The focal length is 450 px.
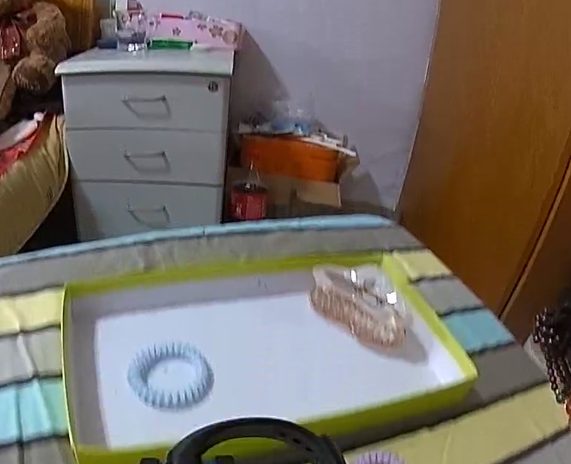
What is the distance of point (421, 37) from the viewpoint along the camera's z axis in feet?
4.543

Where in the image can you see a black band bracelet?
(316, 455)

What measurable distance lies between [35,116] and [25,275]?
32.83 inches

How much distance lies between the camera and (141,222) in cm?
114.4

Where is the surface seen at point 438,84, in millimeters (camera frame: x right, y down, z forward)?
(490, -481, 1323)

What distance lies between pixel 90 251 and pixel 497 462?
15.46 inches

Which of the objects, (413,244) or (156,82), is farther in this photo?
(156,82)

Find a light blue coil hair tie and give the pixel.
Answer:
(170, 374)

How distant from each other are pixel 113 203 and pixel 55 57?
0.440 meters

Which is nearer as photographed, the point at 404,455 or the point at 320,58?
the point at 404,455

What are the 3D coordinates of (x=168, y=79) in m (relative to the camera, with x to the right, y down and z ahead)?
(-0.242, -0.357, 0.969)

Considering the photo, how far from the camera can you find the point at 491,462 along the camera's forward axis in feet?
0.896

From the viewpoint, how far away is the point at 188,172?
1089 mm

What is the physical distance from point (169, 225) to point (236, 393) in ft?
3.026

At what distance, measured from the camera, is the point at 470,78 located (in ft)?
3.593

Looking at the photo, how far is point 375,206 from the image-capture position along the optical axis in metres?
1.677

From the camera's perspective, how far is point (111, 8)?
123.8 centimetres

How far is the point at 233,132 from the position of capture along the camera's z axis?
1.359m

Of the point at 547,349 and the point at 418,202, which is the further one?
the point at 418,202

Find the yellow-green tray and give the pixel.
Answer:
[338,418]
